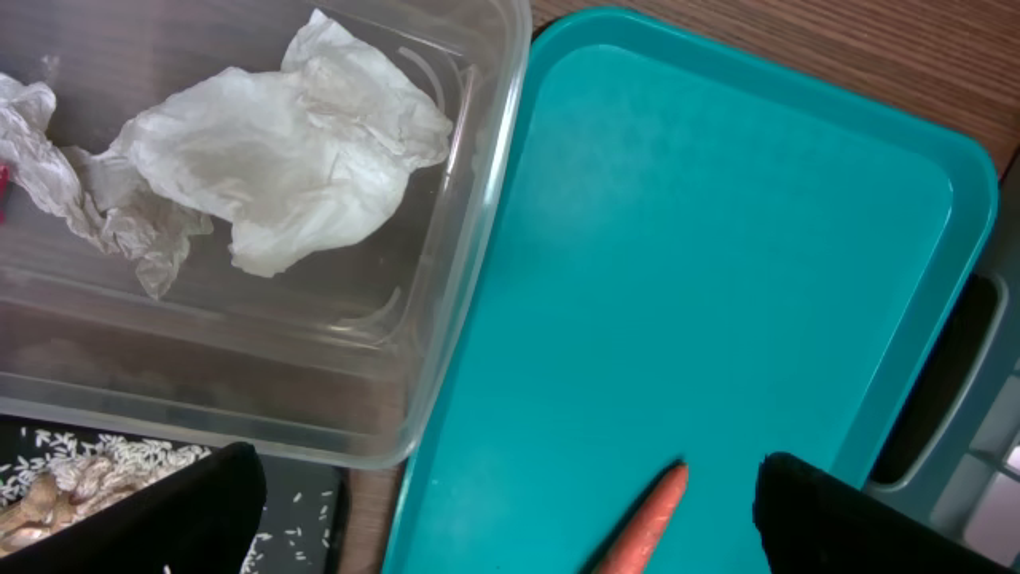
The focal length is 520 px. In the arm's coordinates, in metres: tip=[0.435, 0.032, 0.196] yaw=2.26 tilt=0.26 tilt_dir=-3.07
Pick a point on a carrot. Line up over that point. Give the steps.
Carrot: pixel (649, 526)
Going straight down, the gripper lands at: (469, 317)
Offset right in the image: about 0.117 m
Offset up in the image: about -0.169 m
Image right, in the arm's axes = (cos(yaw), sin(yaw)) = (cos(2.26), sin(2.26)) = (-0.636, 0.772)
Image up, in the arm's axes = (-sin(yaw), cos(yaw)) = (-0.772, -0.636)
Move = offset right * image right + offset up * image up = 0.117 * (-0.636, 0.772) + (-0.169) * (-0.772, -0.636) = (0.056, 0.198) m
New position = tip + move = (0.435, 0.032) + (0.056, 0.198) = (0.491, 0.230) m
Distance to move = sqrt(0.056^2 + 0.198^2) = 0.206 m
Lined up to begin with (within 0.02 m)? 0.206 >= 0.02, so no
